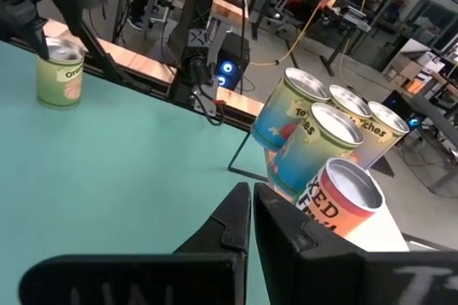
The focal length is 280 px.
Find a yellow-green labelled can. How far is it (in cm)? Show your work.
Location: (59, 71)
Edge pixels: (57, 106), (61, 39)
Size in pixels = sqrt((61 - 57)^2 + (106 - 39)^2) = 67 px
Actual size ≈ 11.1 cm
Depth = focal length * actual size / size in pixels = 280 * 11.1 / 67 = 46.4 cm
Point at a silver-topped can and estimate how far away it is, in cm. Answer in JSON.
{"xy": [383, 130], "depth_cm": 37.3}
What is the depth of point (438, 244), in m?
2.127
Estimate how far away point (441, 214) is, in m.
2.497
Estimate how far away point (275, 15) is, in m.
4.022
